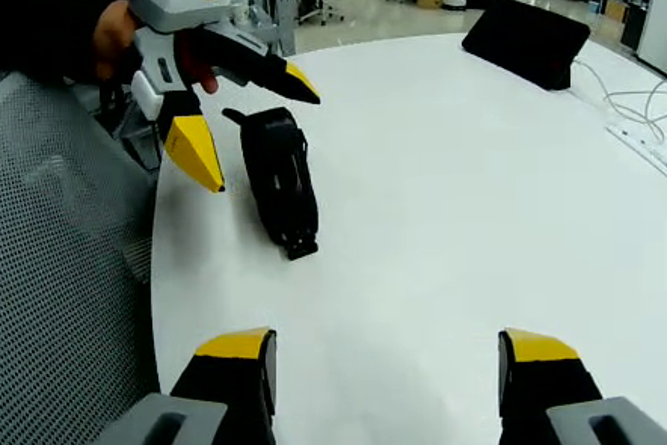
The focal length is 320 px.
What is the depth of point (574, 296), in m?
0.197
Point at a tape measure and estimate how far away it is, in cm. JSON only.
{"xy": [278, 175], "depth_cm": 22.1}
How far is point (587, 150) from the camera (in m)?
0.338
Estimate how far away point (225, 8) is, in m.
0.214
